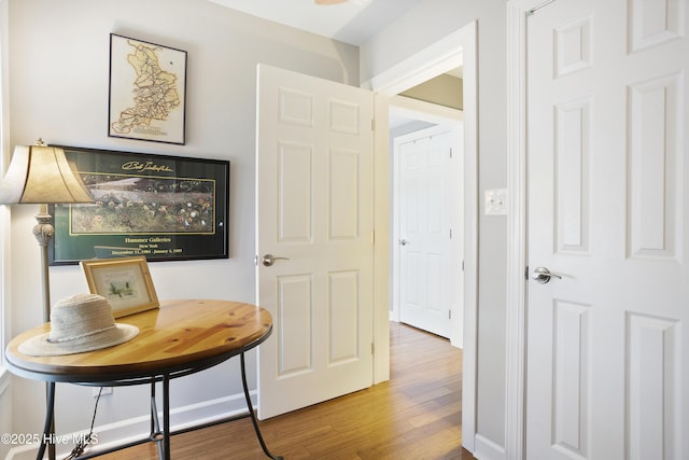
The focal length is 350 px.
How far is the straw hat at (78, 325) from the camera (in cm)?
102.4
